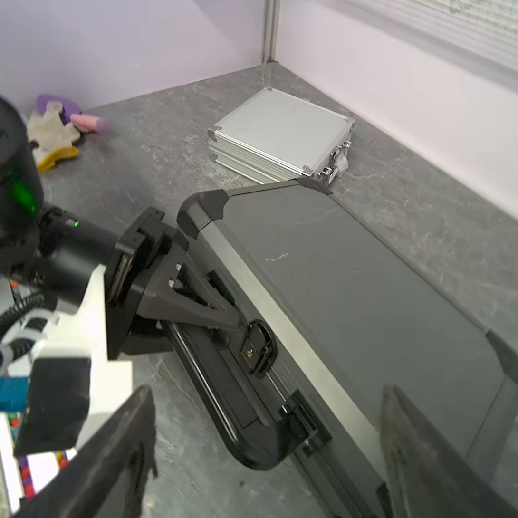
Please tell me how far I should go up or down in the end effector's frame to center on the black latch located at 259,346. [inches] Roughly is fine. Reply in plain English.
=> The up/down move of the end effector in its own frame that lines it up with the black latch located at 259,346 is 4 in down.
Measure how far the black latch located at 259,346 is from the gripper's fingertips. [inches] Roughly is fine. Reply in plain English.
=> Measured from the fingertips, the black latch located at 259,346 is 6 in away.
